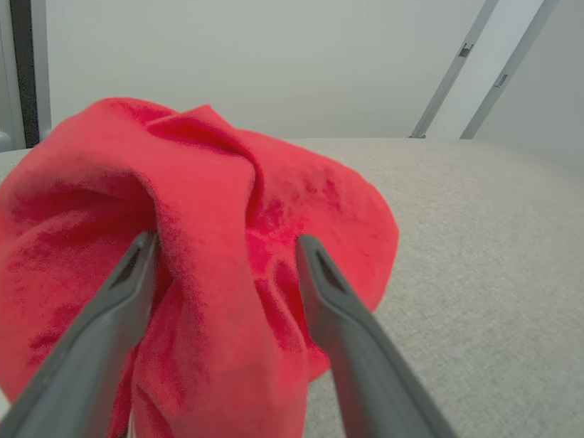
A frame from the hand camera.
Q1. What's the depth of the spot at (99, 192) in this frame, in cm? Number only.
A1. 11.4

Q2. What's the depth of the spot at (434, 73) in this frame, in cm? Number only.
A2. 107.0

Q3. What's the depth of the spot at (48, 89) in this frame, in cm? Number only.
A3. 47.1

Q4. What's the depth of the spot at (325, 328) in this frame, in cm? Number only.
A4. 8.1

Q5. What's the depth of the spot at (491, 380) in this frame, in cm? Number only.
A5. 21.2

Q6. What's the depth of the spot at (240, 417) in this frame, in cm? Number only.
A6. 9.6

